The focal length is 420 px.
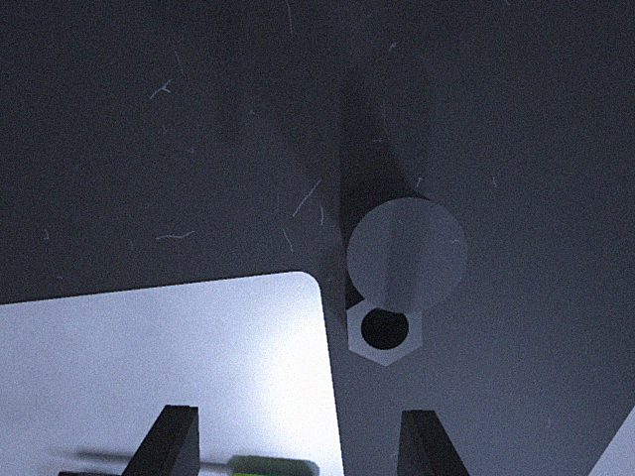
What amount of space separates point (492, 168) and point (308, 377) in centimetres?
13.0

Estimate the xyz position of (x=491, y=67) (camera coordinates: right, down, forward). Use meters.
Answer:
(0.072, -0.070, 0.173)

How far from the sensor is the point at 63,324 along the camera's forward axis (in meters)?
0.20

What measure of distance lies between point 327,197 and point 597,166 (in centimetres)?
11.7

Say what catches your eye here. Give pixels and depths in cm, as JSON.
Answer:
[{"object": "nut", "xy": [380, 341], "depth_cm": 19.2}, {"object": "cylinder", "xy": [401, 246], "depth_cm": 12.7}]

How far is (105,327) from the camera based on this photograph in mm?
201

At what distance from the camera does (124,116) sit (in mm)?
179

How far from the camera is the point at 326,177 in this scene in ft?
0.60

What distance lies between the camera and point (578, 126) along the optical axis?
0.18 metres

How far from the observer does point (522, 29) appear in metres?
0.17

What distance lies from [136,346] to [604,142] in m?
0.23

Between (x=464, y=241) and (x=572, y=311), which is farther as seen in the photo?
(x=572, y=311)

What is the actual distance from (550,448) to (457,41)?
0.20 metres

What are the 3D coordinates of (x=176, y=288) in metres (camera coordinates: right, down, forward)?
(-0.066, 0.023, 0.196)

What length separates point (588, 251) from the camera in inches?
7.50

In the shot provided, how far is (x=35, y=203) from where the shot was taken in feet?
0.62

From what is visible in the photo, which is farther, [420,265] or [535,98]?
[535,98]
